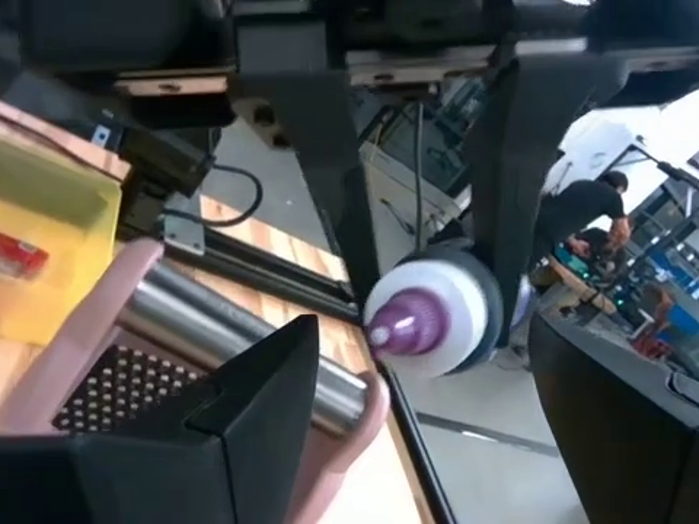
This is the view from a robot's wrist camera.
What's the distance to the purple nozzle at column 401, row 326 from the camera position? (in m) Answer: 0.10
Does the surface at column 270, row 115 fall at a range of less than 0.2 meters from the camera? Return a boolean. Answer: true
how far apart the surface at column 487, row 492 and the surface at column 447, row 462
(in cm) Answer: 25
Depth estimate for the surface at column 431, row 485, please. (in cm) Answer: 56
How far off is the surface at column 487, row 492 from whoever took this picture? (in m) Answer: 2.20
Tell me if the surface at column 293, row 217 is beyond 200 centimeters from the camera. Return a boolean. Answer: true
